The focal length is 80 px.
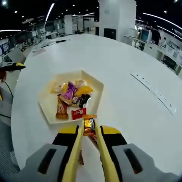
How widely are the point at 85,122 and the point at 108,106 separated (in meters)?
0.123

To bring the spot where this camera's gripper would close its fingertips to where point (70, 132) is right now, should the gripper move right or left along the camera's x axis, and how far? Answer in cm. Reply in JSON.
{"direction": "left", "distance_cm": 3.4}

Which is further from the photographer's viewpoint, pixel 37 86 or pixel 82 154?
pixel 37 86

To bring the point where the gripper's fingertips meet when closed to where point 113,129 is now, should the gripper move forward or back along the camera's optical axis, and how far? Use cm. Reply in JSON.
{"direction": "back", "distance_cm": 3.9}

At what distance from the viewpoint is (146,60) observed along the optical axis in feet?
1.725

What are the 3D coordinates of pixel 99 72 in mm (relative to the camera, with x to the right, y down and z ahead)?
(38, -87, 365)

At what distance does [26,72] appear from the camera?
15.58 inches

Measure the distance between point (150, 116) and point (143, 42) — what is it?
7.508 feet

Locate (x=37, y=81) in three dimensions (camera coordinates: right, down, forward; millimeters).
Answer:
(-261, -50, 330)

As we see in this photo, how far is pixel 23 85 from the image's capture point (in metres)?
0.312

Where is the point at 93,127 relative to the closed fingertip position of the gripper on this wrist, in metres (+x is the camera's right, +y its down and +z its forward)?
(-0.007, 0.006, 0.001)

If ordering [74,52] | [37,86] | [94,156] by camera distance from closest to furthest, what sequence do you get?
[94,156] < [37,86] < [74,52]

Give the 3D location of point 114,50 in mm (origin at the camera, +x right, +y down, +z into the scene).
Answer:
(201, -351, 607)

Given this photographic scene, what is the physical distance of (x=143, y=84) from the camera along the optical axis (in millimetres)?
312

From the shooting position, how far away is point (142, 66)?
1.407 feet

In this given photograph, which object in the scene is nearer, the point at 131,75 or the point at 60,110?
the point at 60,110

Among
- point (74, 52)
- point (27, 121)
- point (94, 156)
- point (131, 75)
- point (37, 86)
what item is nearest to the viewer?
point (94, 156)

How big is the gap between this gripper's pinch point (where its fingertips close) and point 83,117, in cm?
2.7

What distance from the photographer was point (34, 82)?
321 mm

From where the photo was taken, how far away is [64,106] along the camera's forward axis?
0.711 feet

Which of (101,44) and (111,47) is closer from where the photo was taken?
(111,47)

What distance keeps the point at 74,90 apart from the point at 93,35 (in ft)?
4.640

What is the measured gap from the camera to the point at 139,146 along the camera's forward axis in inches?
5.73

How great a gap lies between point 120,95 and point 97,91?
0.270 feet

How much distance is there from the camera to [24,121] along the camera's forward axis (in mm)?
188

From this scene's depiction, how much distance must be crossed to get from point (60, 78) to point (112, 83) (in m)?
0.209

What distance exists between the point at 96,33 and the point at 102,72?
356.8 cm
